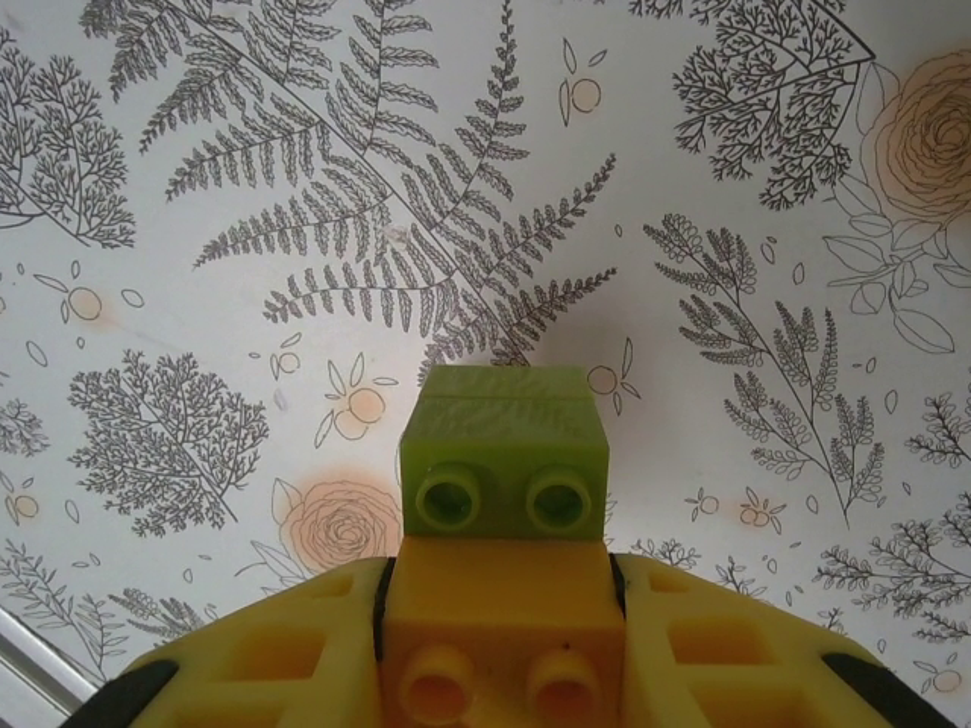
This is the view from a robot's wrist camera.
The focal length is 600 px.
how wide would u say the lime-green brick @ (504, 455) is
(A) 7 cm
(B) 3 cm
(B)
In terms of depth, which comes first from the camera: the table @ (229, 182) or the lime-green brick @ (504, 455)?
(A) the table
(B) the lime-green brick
(B)
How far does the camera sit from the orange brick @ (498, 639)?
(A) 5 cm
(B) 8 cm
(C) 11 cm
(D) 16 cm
(B)
